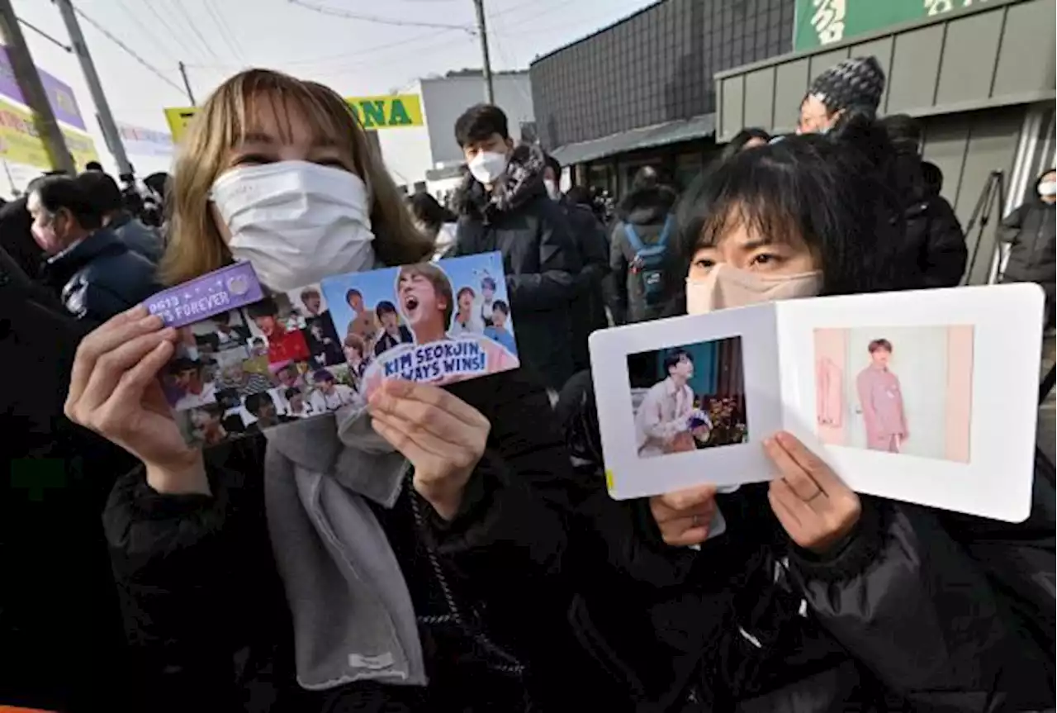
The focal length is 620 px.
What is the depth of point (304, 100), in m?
0.667
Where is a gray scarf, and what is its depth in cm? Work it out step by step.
Position in the image: (340, 553)
Endpoints: (317, 419), (363, 679)
Span in pixels = √((363 - 317)² + (679 - 419)²) = 264 px
Real span ≈ 27.7 cm
Distance from the camera = focal length × real span / span in pixels = 620 × 27.7 / 264 = 65.1 cm
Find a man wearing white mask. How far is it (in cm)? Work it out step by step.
Position in the image: (519, 237)
Endpoints: (476, 106), (563, 383)
Span in pixels = √((563 - 476)² + (383 - 106)²) = 290 px
Real span ≈ 77.1 cm
Distance from the camera = focal length × real span / span in pixels = 620 × 77.1 / 290 = 164.8 cm
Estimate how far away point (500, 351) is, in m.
0.560
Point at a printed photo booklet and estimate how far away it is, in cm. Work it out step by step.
Position in the image: (834, 395)
Endpoints: (596, 398), (1037, 392)
Span in pixels = √((1037 - 596)² + (398 - 392)²) = 441 px
Real span ≈ 35.4 cm
Distance from the camera = focal length × real span / span in pixels = 620 × 35.4 / 441 = 49.8 cm
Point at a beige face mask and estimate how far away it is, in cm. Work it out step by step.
Position in the image: (746, 289)
Endpoints: (686, 293), (822, 282)
Span in pixels = √((822 - 686)² + (293 - 282)²) = 136 px
Real span ≈ 13.4 cm
Distance from the camera = focal length × real span / span in pixels = 620 × 13.4 / 136 = 61.1 cm
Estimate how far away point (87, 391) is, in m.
0.523
